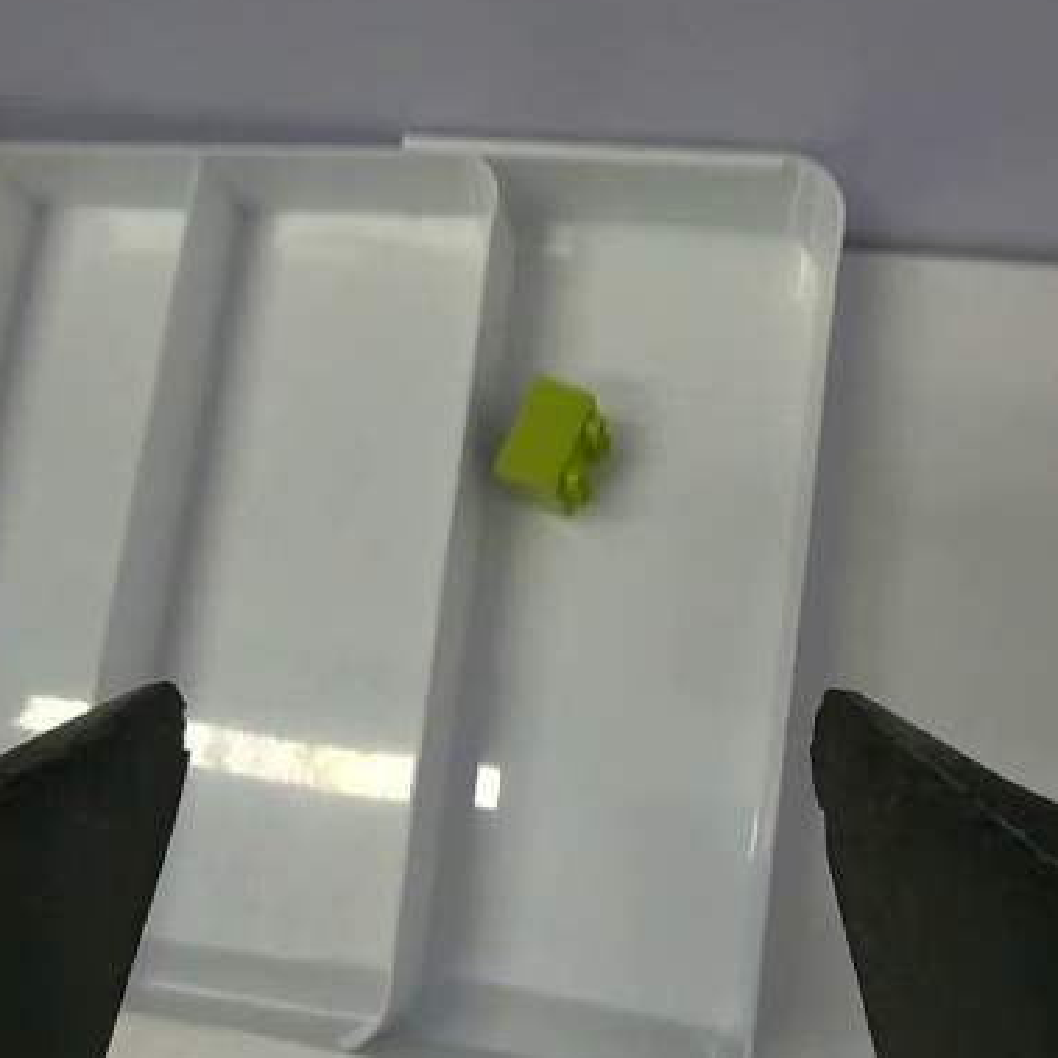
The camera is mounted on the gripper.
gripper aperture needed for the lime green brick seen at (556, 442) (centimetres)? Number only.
2.8
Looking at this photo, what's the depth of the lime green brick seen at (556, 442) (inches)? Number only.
12.6
